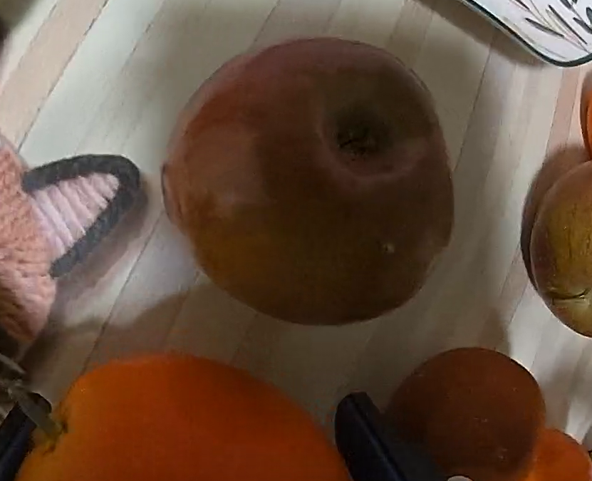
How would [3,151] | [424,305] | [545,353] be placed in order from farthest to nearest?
[545,353]
[424,305]
[3,151]

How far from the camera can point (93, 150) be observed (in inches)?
4.27

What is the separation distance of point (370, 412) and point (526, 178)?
0.383 feet

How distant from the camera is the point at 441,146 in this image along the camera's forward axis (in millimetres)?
81

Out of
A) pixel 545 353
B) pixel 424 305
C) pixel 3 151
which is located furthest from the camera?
pixel 545 353

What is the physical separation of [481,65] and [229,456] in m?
0.16

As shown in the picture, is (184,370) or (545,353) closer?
(184,370)

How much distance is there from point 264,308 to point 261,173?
31 millimetres

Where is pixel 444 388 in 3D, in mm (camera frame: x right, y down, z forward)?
(44, 41, 117)

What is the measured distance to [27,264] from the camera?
0.10m

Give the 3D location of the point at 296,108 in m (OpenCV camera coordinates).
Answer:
(0.001, -0.021, 0.069)

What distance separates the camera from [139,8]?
0.360ft

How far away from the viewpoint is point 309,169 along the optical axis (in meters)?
0.07

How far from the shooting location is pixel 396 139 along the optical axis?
0.241ft

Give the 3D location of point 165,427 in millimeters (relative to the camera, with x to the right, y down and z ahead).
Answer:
(-24, 36, 76)

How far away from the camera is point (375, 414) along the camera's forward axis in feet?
0.34

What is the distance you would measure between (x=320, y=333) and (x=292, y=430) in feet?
0.15

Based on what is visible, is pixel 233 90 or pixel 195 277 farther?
pixel 195 277

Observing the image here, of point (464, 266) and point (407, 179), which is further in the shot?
point (464, 266)

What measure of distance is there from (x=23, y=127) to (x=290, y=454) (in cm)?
10.9

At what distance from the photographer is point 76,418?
0.248 feet

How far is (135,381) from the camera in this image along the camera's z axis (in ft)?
0.28

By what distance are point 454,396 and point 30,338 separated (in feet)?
0.40
